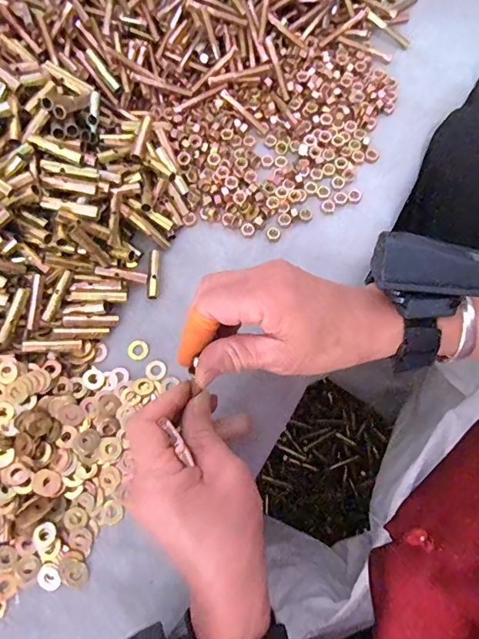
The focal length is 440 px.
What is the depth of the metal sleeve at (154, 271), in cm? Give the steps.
Edge pixels: (154, 249), (152, 299)
Real size ≈ 4.3 cm
Size in pixels = sqrt((154 - 152)^2 + (299 - 249)^2) = 50 px
Distance = focal length * real size / size in pixels = 440 * 4.3 / 50 = 37.8 cm
